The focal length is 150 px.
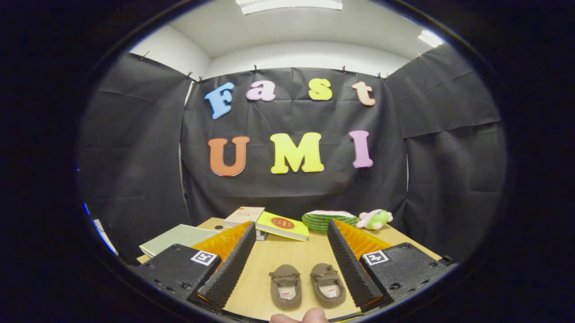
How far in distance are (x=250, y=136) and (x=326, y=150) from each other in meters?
0.535

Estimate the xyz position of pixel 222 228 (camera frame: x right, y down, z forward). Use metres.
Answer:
(-0.412, 0.447, 0.708)

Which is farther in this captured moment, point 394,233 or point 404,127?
point 404,127

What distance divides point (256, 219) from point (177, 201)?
0.749m

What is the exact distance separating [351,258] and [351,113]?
108.6 cm

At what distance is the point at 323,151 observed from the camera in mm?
964

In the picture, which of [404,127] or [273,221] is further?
[404,127]

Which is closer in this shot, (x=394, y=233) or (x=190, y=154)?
(x=394, y=233)

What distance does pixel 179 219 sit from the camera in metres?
0.797

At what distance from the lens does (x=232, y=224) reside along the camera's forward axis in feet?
1.958

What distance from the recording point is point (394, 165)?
87.7cm

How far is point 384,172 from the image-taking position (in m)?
0.907

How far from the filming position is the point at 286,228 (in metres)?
0.635

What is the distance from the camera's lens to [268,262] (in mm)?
428

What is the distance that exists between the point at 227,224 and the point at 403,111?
1.433 m

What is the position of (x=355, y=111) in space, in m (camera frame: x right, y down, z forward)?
(0.476, -0.440, 0.941)

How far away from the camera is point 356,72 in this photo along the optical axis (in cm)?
93.2
